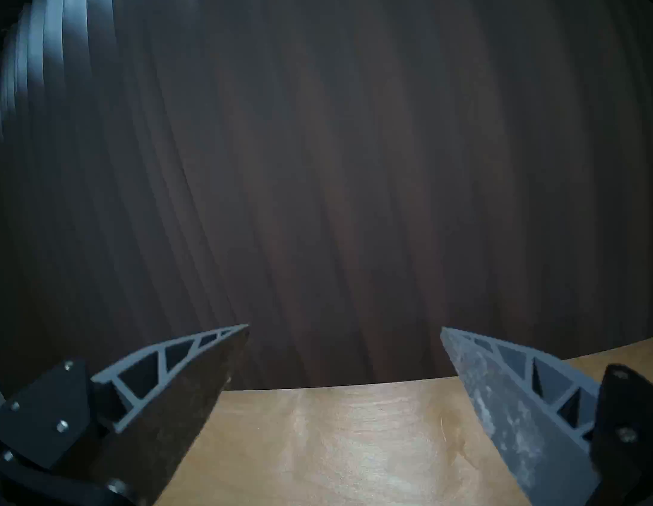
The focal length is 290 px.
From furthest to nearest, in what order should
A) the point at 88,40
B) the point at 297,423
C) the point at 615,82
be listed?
the point at 88,40, the point at 615,82, the point at 297,423

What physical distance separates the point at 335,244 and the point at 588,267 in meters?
0.743

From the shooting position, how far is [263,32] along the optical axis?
79.3cm

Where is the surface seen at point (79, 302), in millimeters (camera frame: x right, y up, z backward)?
(-1337, -270, -1439)

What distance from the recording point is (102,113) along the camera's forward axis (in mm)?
1047

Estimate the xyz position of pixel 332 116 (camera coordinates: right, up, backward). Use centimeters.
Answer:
(1.6, 38.8, -80.4)

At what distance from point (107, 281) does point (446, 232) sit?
4.831 ft

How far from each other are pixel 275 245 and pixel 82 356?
1616 mm

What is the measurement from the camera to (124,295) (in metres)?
1.281

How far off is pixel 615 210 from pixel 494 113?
1.397ft

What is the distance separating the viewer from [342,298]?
964mm

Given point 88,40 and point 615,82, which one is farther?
point 88,40

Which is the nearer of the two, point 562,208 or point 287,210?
point 562,208

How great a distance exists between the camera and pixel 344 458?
29.0cm

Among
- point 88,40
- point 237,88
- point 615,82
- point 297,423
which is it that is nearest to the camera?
point 297,423

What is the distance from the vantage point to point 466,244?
789 mm

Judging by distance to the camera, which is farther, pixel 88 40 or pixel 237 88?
pixel 88 40

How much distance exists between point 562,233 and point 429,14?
2.222ft

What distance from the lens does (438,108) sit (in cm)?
70.9

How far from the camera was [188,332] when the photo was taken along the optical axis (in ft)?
4.000

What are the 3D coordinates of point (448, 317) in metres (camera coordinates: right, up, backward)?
(0.375, -0.201, -0.873)

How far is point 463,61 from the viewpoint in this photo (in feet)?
2.151

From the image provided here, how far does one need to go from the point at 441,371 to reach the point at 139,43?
1592mm
